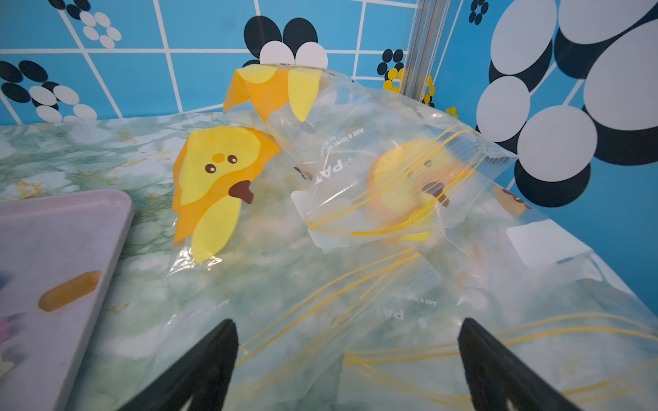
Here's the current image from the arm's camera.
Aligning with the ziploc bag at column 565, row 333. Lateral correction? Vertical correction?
Right 7 inches, down 3 inches.
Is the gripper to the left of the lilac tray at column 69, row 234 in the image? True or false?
False.
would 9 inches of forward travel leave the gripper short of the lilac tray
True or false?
False.
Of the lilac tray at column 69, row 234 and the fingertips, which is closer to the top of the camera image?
The lilac tray at column 69, row 234.
